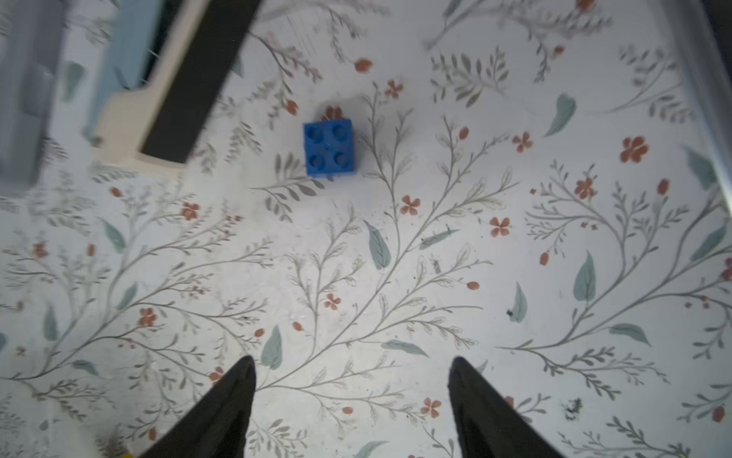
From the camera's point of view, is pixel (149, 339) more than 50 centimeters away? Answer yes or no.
no
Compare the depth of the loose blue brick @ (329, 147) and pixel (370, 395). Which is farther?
pixel (370, 395)
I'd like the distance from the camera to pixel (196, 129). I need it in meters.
0.185
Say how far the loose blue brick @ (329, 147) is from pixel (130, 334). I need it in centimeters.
21.8
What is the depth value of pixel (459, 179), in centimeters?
17.9
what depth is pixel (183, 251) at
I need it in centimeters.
20.2
